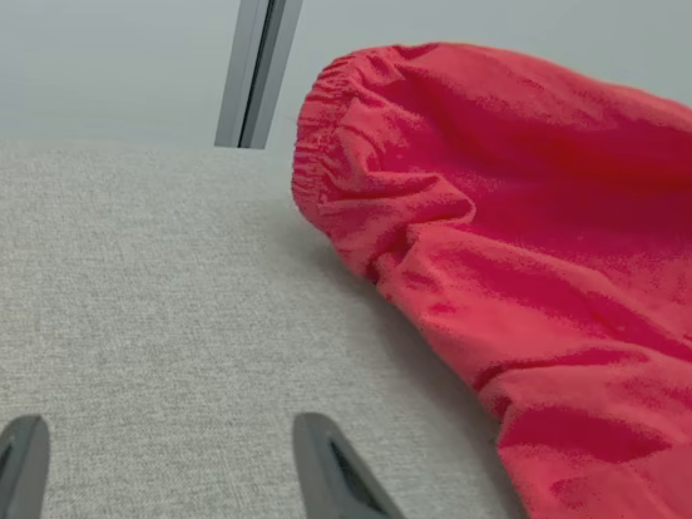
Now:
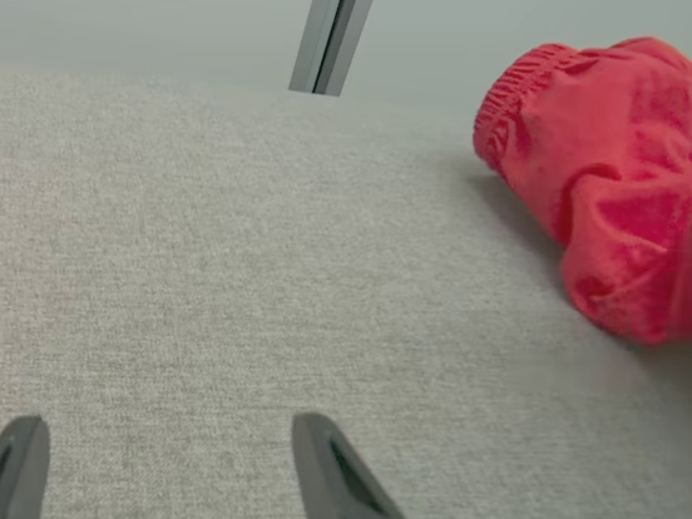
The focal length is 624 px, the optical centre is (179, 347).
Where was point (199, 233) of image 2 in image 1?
[99, 325]
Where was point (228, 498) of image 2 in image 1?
out of view
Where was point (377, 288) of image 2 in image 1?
[286, 372]
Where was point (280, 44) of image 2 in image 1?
[204, 92]
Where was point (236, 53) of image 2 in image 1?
[161, 102]
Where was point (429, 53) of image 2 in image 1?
hidden
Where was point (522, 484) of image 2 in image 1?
out of view
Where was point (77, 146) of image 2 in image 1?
out of view
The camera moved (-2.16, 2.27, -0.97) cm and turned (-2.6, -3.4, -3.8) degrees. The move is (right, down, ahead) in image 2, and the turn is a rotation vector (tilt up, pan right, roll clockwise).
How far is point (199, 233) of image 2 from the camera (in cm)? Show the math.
Match in image 1: (99, 325)
Lens distortion: small
Corrected for the turn = (99, 325) rotated by (2.6, 3.4, 3.8) degrees = (139, 293)
Shift in x = 139 - 199 = -60 px
Pixels from centre = 139 - 179 = -40 px
Depth = (focal length * move right - pixels from centre * move ahead) / shift = (624 * (-2.16) - (-40) * (-0.97)) / (-60) = (-1347.84 - 38.8) / (-60) = -1386.64 / (-60) = 23.1 cm
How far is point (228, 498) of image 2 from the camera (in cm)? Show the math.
Match in image 1: out of view, so can't triangulate
Depth ~ 15.3 cm
